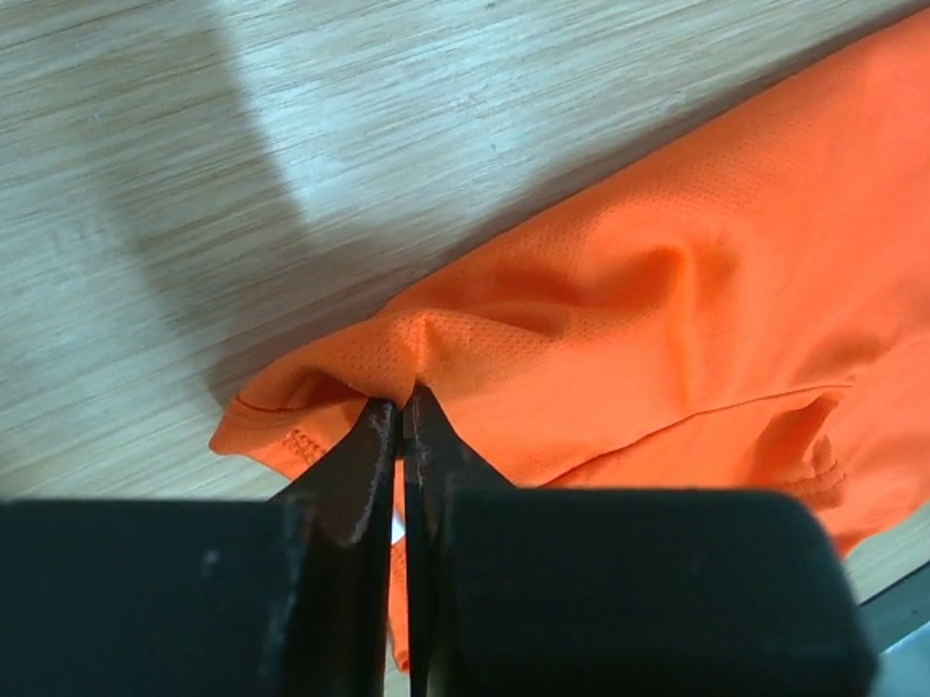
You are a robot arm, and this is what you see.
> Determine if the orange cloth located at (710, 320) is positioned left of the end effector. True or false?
False
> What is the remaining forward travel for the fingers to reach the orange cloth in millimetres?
41
